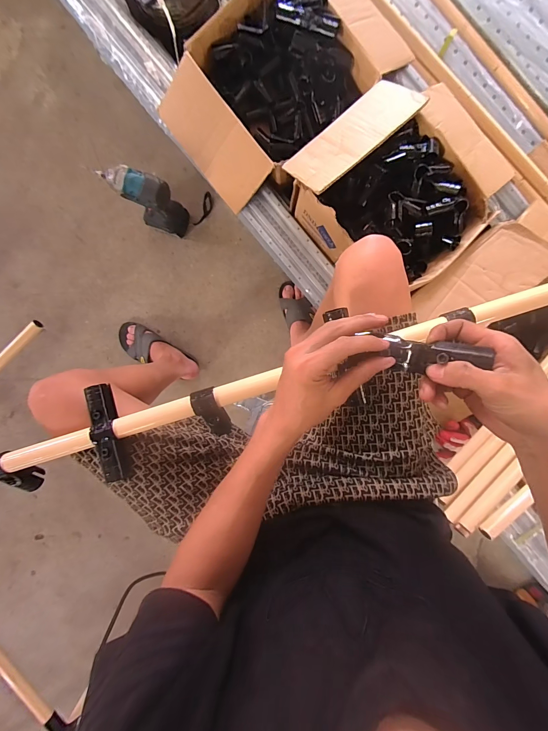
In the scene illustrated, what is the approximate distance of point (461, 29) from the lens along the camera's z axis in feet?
2.451

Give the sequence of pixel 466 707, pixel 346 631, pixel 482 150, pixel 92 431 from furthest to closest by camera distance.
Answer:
pixel 482 150 → pixel 92 431 → pixel 346 631 → pixel 466 707

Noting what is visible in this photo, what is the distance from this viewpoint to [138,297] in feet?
3.097

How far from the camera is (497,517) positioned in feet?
1.881

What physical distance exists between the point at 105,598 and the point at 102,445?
862mm

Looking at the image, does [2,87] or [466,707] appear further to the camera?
[2,87]

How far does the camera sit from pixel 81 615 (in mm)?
964

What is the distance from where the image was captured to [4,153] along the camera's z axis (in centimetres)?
91.7

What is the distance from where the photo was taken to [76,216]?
920 millimetres

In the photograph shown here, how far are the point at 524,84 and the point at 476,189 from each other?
34.8 cm

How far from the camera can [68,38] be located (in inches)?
34.37

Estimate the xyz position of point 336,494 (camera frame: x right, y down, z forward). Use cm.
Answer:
(8.1, 16.7, 41.2)

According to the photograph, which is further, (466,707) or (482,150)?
(482,150)

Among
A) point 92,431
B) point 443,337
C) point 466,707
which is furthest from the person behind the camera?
point 92,431

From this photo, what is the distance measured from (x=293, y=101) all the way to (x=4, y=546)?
4.942ft

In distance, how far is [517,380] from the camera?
0.269 m

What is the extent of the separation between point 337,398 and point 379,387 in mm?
146

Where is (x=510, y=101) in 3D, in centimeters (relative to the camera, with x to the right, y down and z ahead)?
(56.1, -62.8, 75.7)

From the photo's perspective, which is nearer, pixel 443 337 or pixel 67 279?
pixel 443 337

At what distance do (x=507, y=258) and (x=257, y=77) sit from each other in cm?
67.3

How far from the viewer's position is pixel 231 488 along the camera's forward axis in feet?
1.182

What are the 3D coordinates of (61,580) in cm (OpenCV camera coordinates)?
(-65.4, 66.0, 97.9)

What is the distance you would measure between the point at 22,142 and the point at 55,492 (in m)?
1.026
